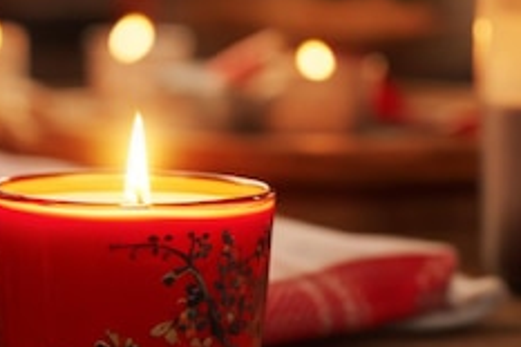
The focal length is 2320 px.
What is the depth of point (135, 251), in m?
0.684
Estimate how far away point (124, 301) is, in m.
0.687
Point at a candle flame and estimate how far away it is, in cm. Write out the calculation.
Pixel: (137, 166)
Endpoints: (137, 113), (137, 204)
Size in pixels = 204 - 113 = 91 px
Actual size ~ 2.8 cm
Distance = focal length * actual size / size in pixels = 2320 * 2.8 / 91 = 71.4 cm
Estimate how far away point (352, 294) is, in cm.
82.0
